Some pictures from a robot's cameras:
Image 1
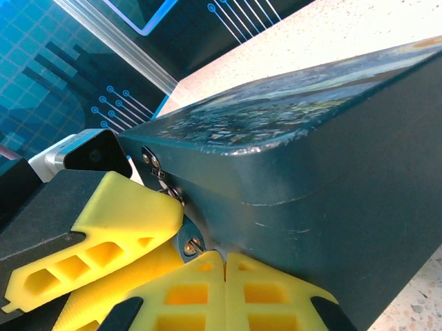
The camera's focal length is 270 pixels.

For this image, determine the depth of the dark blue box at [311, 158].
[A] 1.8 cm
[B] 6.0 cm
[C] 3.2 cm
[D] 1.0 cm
[B] 6.0 cm
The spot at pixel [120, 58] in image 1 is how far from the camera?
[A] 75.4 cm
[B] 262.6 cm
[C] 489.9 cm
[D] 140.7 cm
[A] 75.4 cm
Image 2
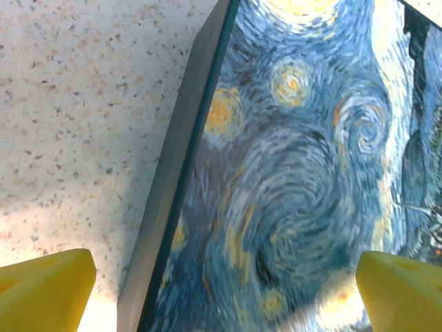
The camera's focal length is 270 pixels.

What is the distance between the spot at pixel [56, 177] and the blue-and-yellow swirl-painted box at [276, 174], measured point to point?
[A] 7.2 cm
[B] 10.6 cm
[B] 10.6 cm
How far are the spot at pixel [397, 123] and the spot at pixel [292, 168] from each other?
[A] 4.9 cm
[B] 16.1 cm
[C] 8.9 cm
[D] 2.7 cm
[A] 4.9 cm
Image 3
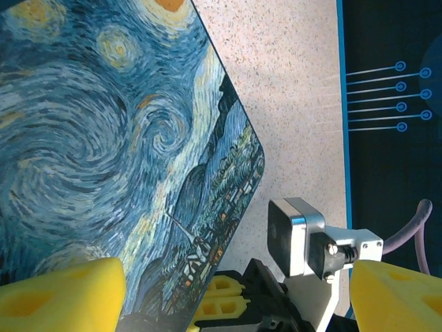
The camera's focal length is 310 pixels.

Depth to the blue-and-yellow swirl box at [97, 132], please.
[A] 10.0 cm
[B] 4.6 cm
[A] 10.0 cm
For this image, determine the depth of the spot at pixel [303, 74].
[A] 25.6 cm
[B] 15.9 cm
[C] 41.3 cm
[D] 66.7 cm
[C] 41.3 cm
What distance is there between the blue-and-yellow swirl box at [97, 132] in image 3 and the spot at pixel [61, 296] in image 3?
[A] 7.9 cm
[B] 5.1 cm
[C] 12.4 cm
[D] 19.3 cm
[B] 5.1 cm
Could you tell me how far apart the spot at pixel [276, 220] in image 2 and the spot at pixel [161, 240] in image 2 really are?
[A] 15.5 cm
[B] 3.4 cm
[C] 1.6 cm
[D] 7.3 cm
[B] 3.4 cm
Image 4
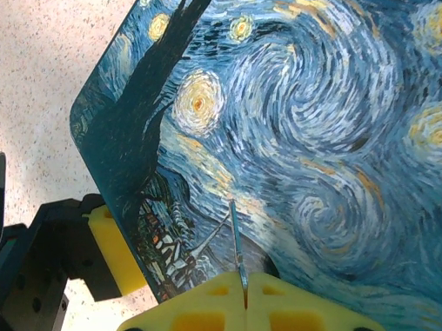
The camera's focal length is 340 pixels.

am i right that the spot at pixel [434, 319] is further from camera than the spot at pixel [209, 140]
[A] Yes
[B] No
[B] No
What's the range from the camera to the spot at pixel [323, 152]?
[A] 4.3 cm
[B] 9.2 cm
[B] 9.2 cm
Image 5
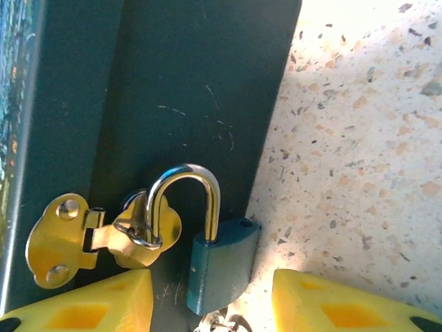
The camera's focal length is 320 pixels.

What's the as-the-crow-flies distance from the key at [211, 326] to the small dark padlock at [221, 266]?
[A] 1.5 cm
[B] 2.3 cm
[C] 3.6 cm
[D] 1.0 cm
[C] 3.6 cm
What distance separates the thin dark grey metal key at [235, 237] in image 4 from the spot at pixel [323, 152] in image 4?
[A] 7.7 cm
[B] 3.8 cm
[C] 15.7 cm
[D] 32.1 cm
[B] 3.8 cm
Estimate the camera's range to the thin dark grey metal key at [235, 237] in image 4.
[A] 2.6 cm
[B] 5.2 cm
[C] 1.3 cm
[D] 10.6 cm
[D] 10.6 cm
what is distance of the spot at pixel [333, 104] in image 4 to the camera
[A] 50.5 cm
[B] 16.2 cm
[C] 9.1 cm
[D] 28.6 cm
[C] 9.1 cm
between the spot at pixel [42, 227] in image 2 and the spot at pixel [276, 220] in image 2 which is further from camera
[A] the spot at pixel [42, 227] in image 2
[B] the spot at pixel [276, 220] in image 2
[A] the spot at pixel [42, 227] in image 2
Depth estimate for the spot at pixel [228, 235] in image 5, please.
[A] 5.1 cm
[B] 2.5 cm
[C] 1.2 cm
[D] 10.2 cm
[D] 10.2 cm
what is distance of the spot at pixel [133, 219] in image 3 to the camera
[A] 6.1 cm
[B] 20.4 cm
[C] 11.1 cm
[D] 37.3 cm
[C] 11.1 cm
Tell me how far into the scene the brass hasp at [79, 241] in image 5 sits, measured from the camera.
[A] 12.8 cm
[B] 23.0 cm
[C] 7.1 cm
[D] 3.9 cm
[C] 7.1 cm
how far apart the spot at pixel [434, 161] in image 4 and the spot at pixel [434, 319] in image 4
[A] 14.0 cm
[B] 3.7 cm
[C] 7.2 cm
[B] 3.7 cm
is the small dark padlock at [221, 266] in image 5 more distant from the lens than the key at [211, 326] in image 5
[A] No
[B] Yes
[A] No
